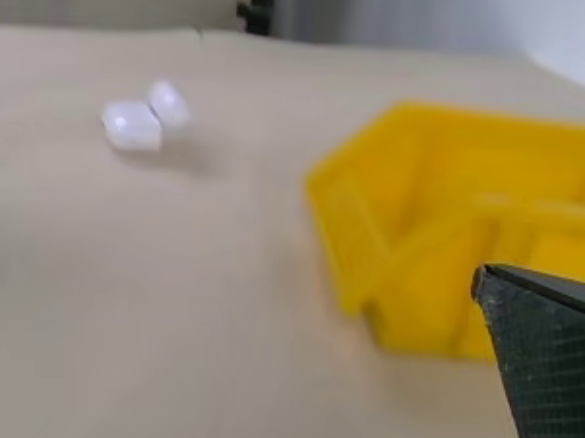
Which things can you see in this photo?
A yellow plastic bin, a small glossy white object that looks like an open case, and a dark gripper finger are in view on or above a pale beige surface.
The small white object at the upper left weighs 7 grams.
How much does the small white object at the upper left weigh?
7 grams
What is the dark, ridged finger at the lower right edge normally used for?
It is normally used for gripping and picking up objects.
From the camera's point of view, is the point at [475, 252] more than 20 centimeters away? Return a boolean.
true
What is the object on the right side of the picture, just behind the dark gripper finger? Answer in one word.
Bin
